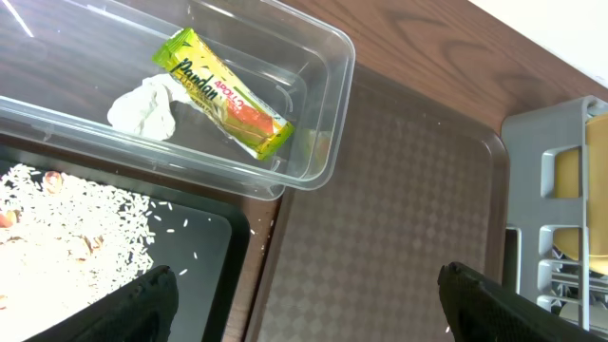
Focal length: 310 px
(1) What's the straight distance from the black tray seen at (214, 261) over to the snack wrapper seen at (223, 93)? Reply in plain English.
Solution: The segment joining the black tray seen at (214, 261) and the snack wrapper seen at (223, 93) has a length of 15.7 centimetres.
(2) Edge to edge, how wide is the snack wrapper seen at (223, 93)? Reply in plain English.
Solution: The width of the snack wrapper seen at (223, 93) is 4.5 centimetres.
